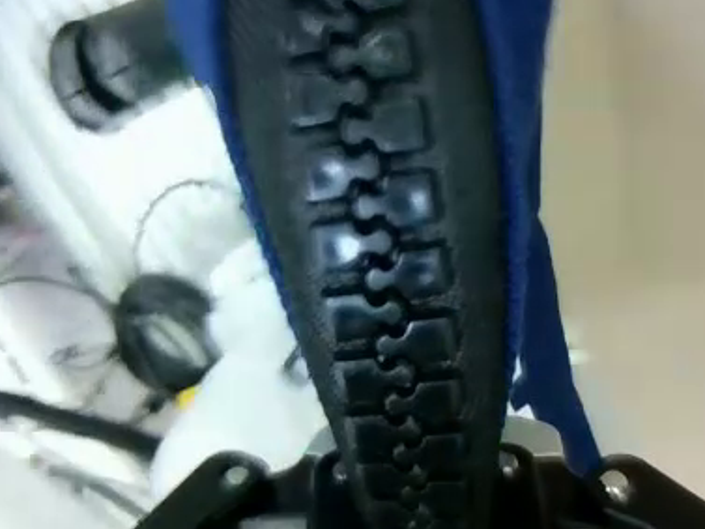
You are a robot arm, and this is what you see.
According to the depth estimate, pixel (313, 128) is 6.2 centimetres from the camera.
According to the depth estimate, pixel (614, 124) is 25.4 centimetres from the camera.
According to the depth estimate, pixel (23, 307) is 64.5 centimetres from the camera.
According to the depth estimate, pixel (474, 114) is 6.0 centimetres from the camera.
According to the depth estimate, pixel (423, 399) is 7.4 centimetres from the camera.
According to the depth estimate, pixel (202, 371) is 65.8 centimetres from the camera.
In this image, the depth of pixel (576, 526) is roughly 9.5 centimetres.
